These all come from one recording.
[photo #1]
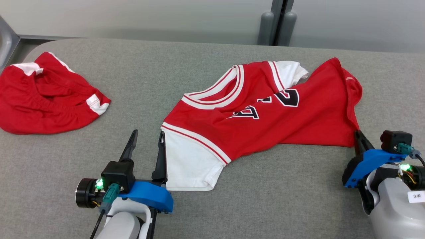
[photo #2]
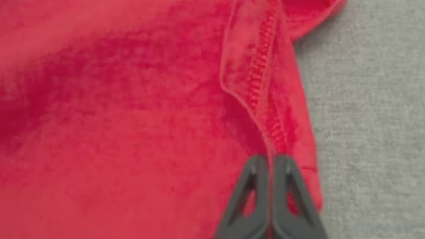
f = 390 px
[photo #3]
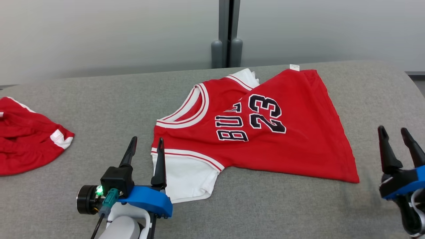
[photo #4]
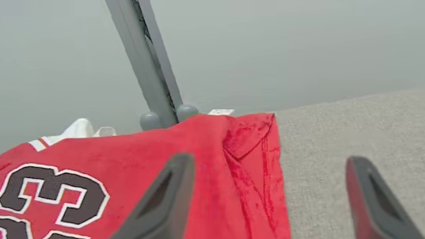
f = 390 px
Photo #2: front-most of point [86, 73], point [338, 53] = point [86, 73]
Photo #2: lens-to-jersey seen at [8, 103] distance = 5 inches
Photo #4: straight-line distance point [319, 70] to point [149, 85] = 12 inches
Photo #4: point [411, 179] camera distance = 11 inches
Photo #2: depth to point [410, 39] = 6 inches
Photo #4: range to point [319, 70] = 26 inches
